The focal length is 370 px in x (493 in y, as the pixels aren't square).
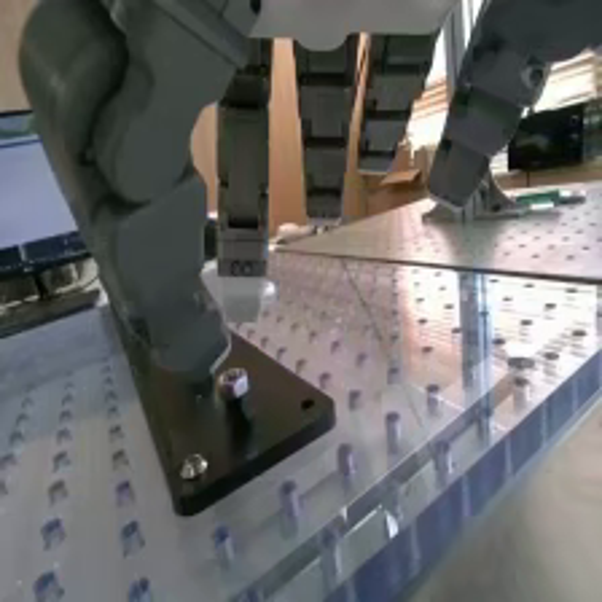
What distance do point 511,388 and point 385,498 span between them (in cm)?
7.1

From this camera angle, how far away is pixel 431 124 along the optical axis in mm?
2948

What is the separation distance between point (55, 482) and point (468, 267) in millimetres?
297

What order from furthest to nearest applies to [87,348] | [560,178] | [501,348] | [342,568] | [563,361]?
[560,178] → [87,348] → [501,348] → [563,361] → [342,568]

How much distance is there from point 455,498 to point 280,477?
0.194 feet

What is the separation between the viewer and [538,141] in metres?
2.388

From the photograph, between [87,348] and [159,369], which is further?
[87,348]

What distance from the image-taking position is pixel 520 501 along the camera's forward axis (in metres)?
0.076

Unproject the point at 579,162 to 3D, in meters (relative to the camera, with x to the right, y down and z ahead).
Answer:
(1.663, -0.628, 2.213)

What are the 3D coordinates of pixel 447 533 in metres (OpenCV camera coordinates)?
(0.045, 0.055, 0.115)

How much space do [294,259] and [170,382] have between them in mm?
305

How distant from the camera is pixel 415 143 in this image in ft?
10.144

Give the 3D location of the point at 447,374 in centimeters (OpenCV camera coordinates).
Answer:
(6.6, 2.6, 16.9)

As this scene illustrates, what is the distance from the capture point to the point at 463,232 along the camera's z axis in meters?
0.426

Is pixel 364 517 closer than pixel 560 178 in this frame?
Yes

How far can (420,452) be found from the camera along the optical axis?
130 mm

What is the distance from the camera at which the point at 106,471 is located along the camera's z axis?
0.521 feet

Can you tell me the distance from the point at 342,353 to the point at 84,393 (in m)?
0.171

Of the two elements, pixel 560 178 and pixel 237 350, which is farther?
pixel 560 178

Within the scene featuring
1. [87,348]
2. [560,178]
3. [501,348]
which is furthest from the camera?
[560,178]

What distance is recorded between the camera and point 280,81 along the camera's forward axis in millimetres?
2915

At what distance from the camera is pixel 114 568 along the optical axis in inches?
4.47

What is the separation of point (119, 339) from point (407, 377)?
267mm
